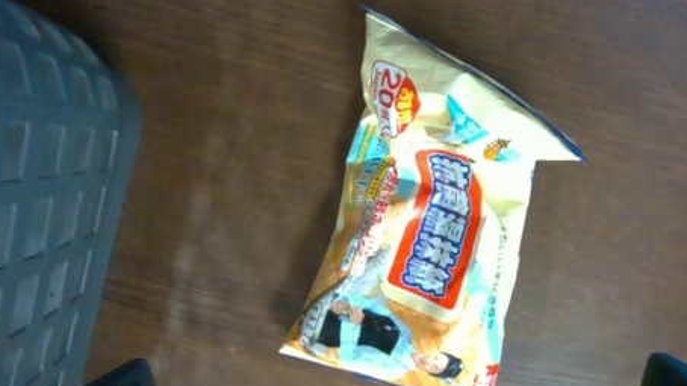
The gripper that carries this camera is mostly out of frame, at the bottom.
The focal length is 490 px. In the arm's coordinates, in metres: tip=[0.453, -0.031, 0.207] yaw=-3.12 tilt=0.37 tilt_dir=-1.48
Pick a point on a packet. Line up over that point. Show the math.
Packet: at (398, 323)
Where the gripper would land: (410, 240)
Offset right in the image ≈ -0.006 m
Offset up in the image ≈ -0.046 m
Image right, in the arm's axes = (cos(yaw), sin(yaw)) = (cos(-3.12), sin(-3.12)) = (-1.000, -0.022)
Image up, in the arm's axes = (-sin(yaw), cos(yaw)) = (0.022, -1.000)
Move = offset right × image right + offset up × image up = -0.006 × (-1.000, -0.022) + (-0.046) × (0.022, -1.000) = (0.005, 0.046) m
New position = tip + move = (0.453, -0.031) + (0.005, 0.046) = (0.458, 0.015) m
Length of the move = √(0.005² + 0.046²) = 0.046 m
Lined up before the move (within 0.02 m)? 0.046 ≥ 0.02, so no
